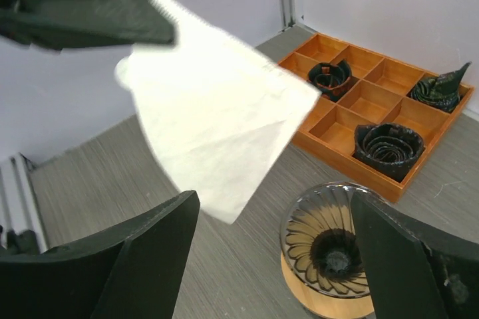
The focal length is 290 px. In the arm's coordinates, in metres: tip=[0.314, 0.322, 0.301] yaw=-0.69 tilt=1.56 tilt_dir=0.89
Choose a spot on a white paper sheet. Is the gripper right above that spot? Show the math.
White paper sheet: at (224, 106)
Going straight down, the gripper lands at: (291, 273)
Offset right in the image ≈ -0.030 m
Offset up in the image ≈ 0.062 m
Image right, in the arm's axes = (cos(yaw), sin(yaw)) = (cos(-0.69), sin(-0.69)) = (0.771, -0.637)
Image up, in the arm's axes = (-sin(yaw), cos(yaw)) = (0.637, 0.771)
Move = offset right × image right + offset up × image up = -0.030 × (0.771, -0.637) + 0.062 × (0.637, 0.771) = (0.016, 0.067) m
Target = tip + move = (0.314, 0.322) + (0.016, 0.067) = (0.330, 0.389) m
Distance to move = √(0.016² + 0.067²) = 0.069 m
Lined up (within 0.02 m)? 0.069 ≥ 0.02, so no
